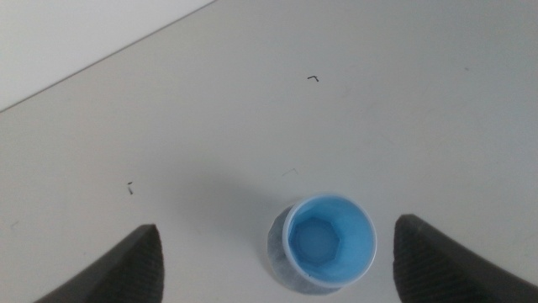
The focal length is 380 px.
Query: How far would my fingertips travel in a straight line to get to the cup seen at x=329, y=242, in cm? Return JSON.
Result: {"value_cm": 25.1}
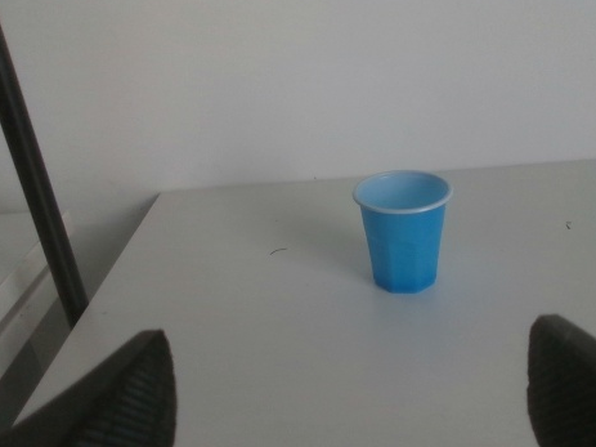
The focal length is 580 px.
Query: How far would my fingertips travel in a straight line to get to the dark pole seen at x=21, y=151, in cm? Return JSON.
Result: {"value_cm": 36.2}
